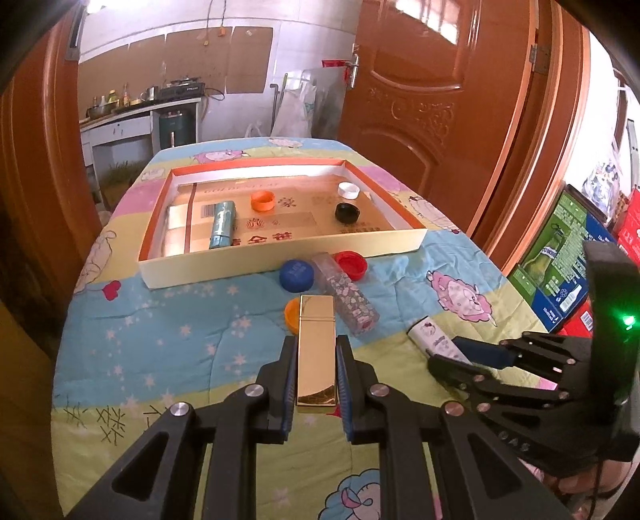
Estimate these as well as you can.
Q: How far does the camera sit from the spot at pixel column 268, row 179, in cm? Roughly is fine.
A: I'd say 36 cm.
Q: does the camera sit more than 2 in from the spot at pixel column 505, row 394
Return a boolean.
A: true
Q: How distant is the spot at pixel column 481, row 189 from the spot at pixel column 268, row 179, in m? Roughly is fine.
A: roughly 0.54 m
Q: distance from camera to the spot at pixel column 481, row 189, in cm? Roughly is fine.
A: 51 cm from the camera.
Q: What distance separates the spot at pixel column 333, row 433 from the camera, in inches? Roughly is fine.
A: The camera is 5 in from the spot at pixel column 333, row 433.
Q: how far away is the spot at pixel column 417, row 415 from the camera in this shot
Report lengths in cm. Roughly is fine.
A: 7 cm from the camera.
